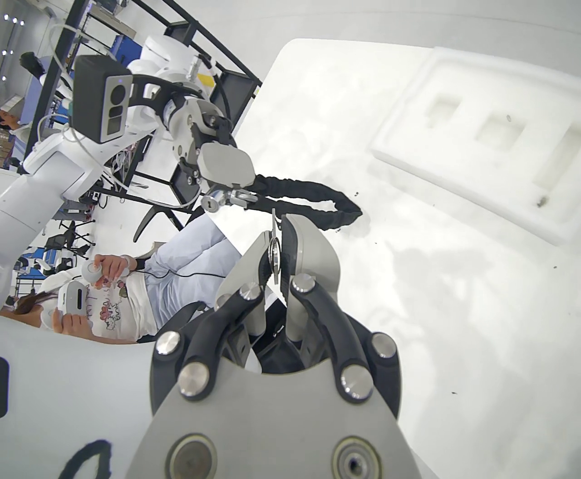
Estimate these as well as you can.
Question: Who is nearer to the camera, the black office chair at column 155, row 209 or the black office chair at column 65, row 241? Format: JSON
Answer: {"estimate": "black office chair at column 155, row 209"}

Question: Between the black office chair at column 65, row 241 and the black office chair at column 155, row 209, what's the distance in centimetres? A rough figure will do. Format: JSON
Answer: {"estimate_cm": 351}

